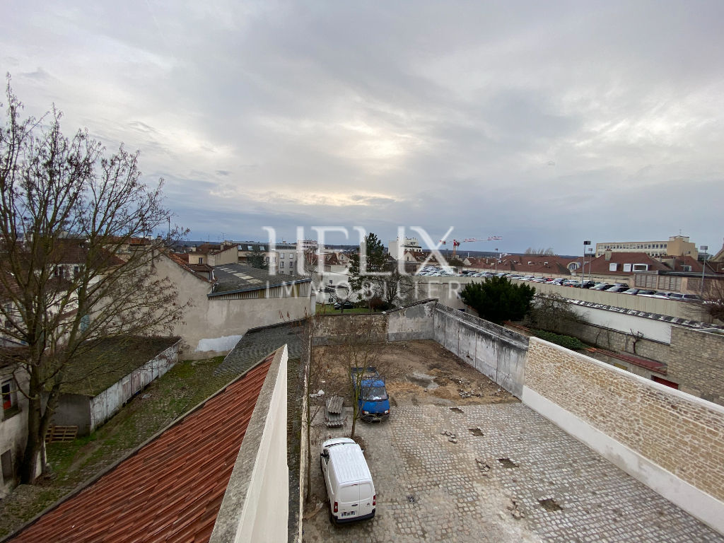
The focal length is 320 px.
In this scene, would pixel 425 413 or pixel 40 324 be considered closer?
pixel 40 324

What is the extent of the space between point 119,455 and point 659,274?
4159 cm

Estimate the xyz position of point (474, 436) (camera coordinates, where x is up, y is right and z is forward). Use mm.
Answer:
(-5346, 3652, 10227)

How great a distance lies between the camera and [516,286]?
19875 mm

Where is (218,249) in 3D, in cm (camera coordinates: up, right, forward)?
(307, -1971, 4347)

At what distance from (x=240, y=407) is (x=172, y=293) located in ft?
46.1

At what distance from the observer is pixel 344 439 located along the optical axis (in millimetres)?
8664

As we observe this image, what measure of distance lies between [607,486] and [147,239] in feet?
54.4

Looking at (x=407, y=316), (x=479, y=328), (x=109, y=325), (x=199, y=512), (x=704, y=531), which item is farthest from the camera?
(x=407, y=316)

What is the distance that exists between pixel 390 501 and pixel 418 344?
12.9m

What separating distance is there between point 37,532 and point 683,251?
2968 inches

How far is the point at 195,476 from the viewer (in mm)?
2693

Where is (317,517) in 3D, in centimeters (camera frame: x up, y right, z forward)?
(-553, -101, 710)

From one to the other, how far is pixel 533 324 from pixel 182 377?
63.4 ft

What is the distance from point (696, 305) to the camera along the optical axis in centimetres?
1666

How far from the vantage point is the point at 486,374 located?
15.1 meters

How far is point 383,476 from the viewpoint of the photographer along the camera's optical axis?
8359 millimetres

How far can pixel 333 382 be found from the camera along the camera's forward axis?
1371 cm

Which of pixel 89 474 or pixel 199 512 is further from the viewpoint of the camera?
pixel 89 474

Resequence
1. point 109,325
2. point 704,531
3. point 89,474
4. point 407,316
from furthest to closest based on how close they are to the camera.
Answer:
point 407,316, point 109,325, point 89,474, point 704,531

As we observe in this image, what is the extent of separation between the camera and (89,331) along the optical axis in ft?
30.3

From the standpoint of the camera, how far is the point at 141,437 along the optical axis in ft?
32.6

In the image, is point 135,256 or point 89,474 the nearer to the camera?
point 89,474
